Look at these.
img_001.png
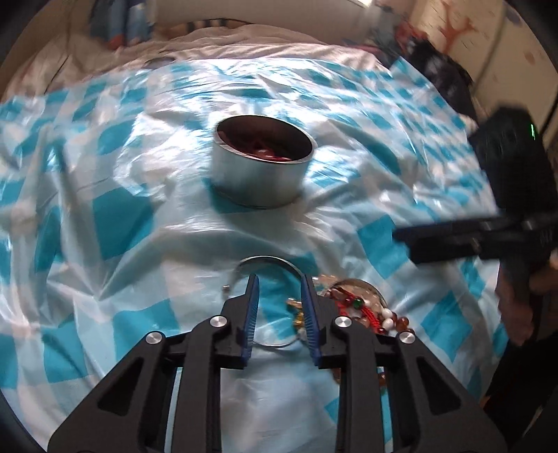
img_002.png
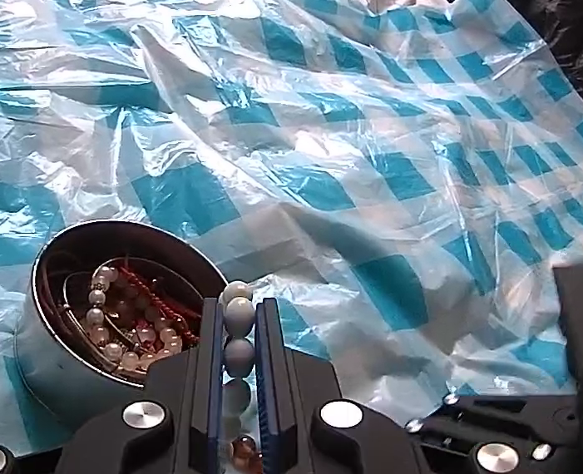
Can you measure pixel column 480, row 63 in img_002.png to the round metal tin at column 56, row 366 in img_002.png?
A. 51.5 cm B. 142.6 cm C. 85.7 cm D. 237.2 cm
C
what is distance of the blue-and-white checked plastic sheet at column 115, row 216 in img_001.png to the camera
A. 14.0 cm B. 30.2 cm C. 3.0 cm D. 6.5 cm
A
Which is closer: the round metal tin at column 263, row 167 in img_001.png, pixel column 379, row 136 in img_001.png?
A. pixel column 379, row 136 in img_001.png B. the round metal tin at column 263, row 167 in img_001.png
B
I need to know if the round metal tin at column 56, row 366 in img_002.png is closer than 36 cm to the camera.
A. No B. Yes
B
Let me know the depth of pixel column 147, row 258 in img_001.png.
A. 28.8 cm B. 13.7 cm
B
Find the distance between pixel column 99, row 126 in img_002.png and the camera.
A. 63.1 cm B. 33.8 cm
B
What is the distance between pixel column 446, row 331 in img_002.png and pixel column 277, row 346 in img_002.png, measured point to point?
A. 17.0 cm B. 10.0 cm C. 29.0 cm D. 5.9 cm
C
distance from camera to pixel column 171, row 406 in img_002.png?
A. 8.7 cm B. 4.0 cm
A
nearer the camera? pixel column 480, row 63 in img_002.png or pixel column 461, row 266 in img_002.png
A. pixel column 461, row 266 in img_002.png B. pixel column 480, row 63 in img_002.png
A
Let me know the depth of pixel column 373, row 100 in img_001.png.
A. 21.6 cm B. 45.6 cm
B
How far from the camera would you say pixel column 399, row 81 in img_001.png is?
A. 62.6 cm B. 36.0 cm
A
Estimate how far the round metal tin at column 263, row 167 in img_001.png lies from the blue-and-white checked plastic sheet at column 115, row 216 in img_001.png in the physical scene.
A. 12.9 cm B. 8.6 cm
A
